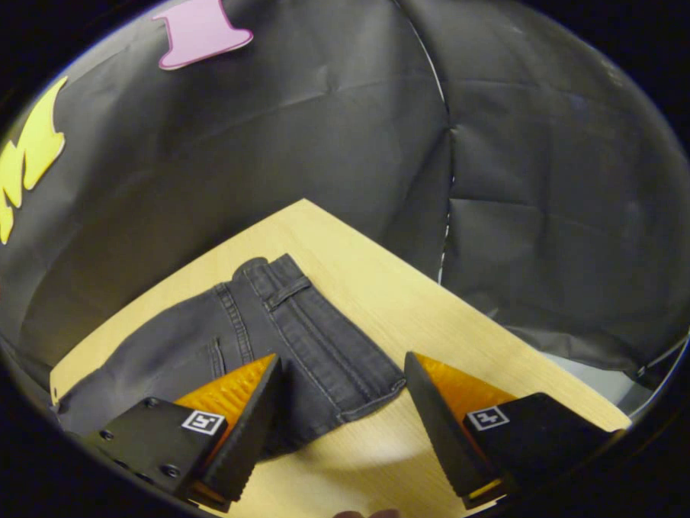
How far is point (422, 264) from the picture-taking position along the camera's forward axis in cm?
73.9

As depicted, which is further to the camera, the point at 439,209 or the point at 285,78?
the point at 439,209

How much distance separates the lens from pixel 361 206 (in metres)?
0.49

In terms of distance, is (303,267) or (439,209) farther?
(439,209)

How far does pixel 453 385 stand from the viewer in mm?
95

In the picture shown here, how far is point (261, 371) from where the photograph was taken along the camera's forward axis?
0.397 feet

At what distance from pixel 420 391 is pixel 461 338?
57 mm

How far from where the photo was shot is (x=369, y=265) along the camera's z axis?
0.751ft

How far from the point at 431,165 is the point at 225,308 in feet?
1.77

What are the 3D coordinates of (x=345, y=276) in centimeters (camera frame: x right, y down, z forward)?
(0.0, 1.8, 22.6)

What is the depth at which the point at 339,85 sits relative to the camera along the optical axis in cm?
33.9

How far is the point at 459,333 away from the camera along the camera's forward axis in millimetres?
148

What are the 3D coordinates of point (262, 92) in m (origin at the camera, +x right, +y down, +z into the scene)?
(-0.131, -0.305, 0.290)

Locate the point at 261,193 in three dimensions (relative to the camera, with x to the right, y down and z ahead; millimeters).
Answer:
(-144, -129, 394)

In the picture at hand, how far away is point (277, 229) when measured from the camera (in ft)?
1.17

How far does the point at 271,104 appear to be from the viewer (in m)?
0.31

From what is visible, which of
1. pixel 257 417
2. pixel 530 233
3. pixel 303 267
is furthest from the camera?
pixel 530 233

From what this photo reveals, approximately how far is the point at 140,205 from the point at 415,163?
0.54 metres

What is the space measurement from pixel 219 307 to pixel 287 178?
0.931 feet

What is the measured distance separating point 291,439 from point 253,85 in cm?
48.6

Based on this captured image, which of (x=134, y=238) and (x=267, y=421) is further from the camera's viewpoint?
(x=134, y=238)

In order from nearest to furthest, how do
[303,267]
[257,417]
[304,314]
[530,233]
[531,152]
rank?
[257,417], [304,314], [303,267], [531,152], [530,233]

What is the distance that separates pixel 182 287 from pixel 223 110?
0.32 m
